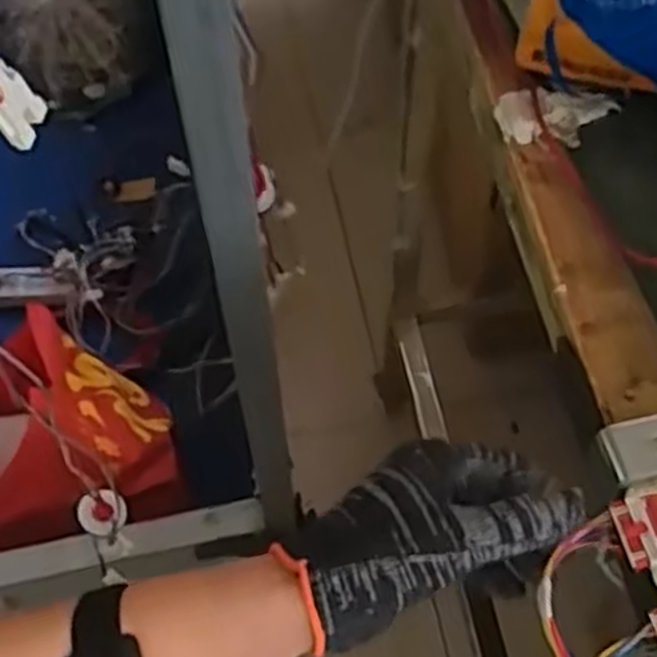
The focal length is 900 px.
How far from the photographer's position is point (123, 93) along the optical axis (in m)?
1.573

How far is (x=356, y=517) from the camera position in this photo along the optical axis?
15.19 inches

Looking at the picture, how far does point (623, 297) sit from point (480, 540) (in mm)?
187

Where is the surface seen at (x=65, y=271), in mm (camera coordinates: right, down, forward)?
(-372, -78, 1309)

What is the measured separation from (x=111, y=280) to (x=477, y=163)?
56.3 cm

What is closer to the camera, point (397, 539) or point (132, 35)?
point (397, 539)

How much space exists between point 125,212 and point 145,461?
1.944 feet

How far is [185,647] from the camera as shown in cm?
37.2

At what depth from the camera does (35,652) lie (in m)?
0.371

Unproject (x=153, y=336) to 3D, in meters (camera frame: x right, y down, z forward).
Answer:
(-0.246, 0.014, 1.287)

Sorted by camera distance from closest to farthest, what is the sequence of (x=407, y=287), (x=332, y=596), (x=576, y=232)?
(x=332, y=596), (x=576, y=232), (x=407, y=287)

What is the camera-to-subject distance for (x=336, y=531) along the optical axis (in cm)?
38.4

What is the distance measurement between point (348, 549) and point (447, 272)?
2.799 feet

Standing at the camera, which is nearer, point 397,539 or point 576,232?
point 397,539

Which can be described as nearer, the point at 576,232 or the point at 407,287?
the point at 576,232

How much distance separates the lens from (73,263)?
4.320 feet

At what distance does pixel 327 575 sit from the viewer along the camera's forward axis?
14.25 inches

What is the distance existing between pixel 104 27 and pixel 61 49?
0.276 ft

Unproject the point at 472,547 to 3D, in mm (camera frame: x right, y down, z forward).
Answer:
(61, 92, 369)

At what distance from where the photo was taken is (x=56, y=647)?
1.224 ft

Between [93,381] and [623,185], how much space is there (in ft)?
2.262

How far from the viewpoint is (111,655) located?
0.373 m

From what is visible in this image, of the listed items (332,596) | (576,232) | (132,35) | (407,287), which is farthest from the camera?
(132,35)
